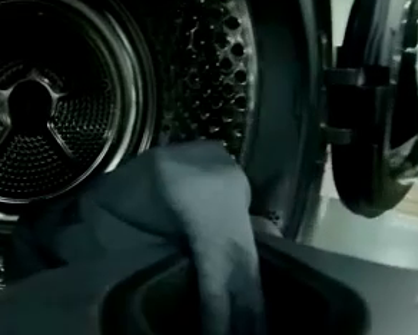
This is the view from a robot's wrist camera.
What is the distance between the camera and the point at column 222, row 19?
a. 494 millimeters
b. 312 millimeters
b
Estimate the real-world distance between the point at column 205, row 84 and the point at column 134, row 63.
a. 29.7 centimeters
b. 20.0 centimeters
b
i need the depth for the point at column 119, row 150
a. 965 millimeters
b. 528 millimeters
b
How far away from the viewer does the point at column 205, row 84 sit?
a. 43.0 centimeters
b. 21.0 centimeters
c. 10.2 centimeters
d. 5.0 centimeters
a
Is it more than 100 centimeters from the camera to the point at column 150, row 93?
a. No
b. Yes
a
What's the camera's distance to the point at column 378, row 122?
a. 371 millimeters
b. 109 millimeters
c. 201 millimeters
c
